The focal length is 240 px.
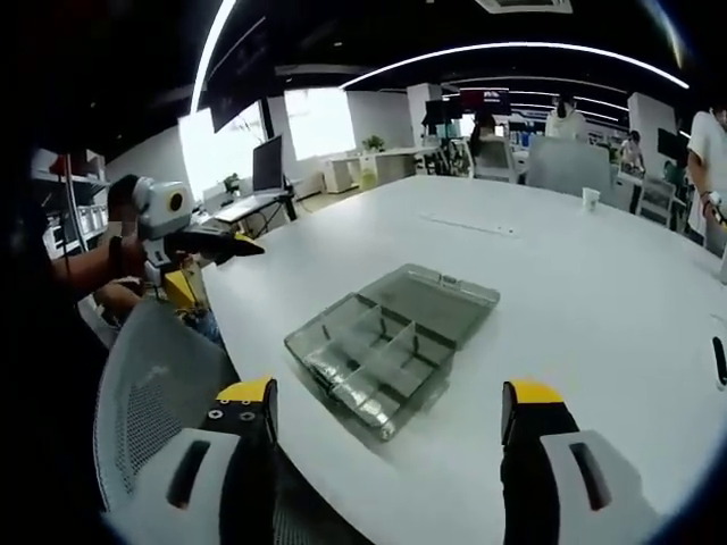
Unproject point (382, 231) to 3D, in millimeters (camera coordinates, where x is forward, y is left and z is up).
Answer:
(624, 0, 116)

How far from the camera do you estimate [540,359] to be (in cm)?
22.6

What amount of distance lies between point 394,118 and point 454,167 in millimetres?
2643

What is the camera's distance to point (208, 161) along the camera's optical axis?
301.4cm

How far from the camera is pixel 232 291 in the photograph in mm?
480

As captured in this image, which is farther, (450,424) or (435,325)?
(435,325)

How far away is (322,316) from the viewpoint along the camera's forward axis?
295mm

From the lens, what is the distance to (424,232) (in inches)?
22.88

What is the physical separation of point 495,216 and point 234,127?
15.321 feet

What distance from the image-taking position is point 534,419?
0.211 feet

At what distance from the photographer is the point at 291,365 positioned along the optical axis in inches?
11.20

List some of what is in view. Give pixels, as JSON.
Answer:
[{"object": "clear grey plastic compartment box", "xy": [390, 343]}]

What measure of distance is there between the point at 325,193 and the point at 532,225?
497.9cm

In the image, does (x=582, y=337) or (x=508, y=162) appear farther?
(x=508, y=162)

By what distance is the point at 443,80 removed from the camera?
14.545 feet

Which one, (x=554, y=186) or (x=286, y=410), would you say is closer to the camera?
(x=286, y=410)

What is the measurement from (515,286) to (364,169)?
172.65 inches

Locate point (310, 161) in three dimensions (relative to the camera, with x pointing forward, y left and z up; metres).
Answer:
(4.533, 1.525, 2.418)
